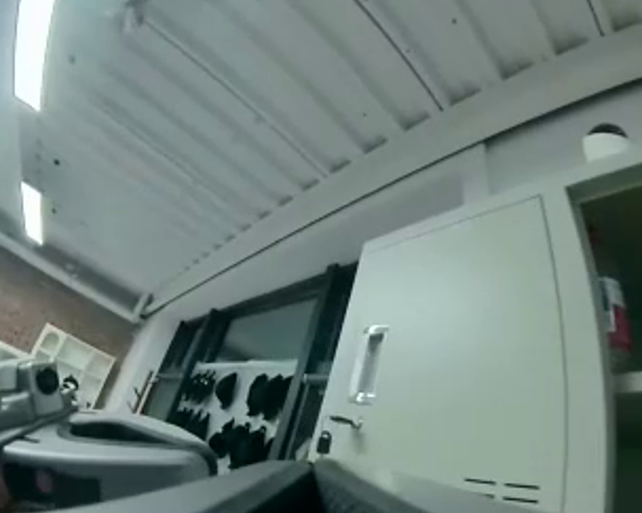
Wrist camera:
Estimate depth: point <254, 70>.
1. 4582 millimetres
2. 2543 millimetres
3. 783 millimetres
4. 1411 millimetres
4. 1411 millimetres

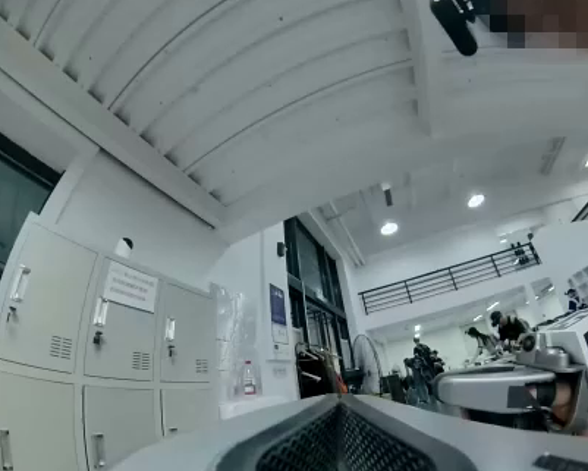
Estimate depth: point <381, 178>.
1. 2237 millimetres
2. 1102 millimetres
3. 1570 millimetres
3. 1570 millimetres

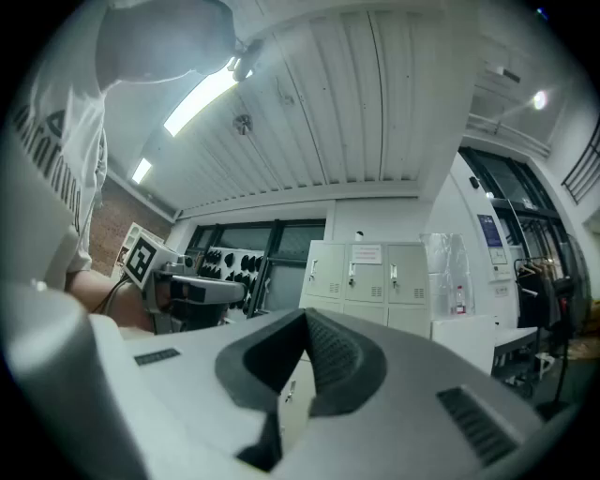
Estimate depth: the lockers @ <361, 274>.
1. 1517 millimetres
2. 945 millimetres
2. 945 millimetres

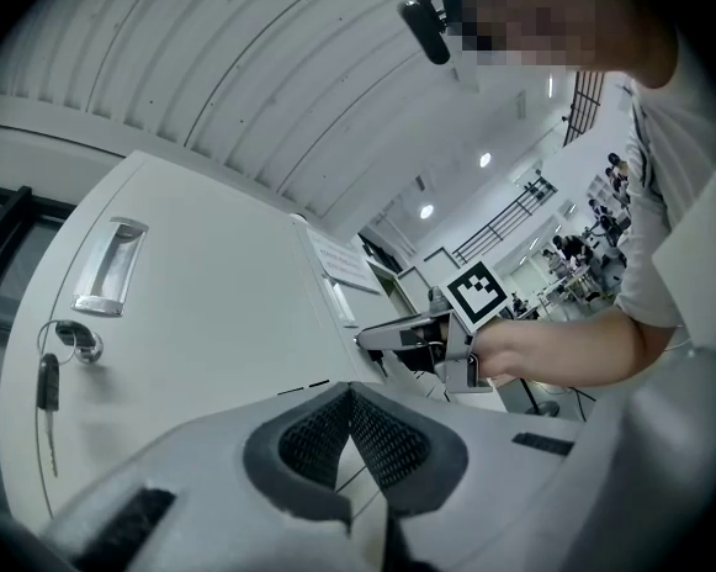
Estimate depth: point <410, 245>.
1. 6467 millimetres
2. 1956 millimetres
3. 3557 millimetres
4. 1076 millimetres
1. 6467 millimetres

